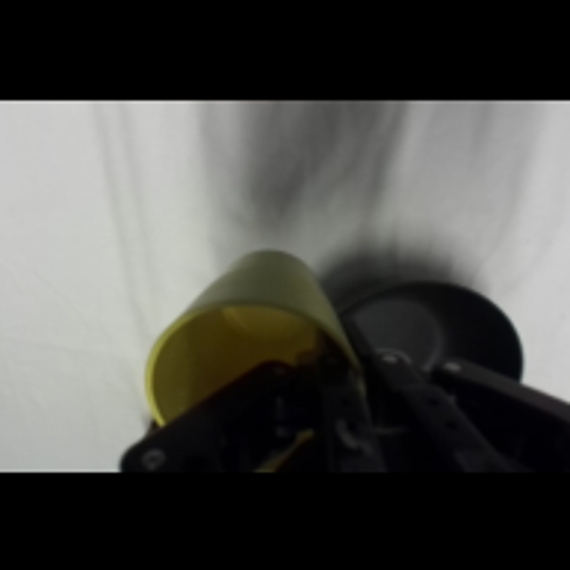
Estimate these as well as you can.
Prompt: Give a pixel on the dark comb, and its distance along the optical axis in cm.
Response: I can't answer that: there isn't a dark comb in the photo.

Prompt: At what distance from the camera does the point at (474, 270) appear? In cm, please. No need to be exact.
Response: 32 centimeters

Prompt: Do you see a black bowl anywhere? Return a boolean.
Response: True

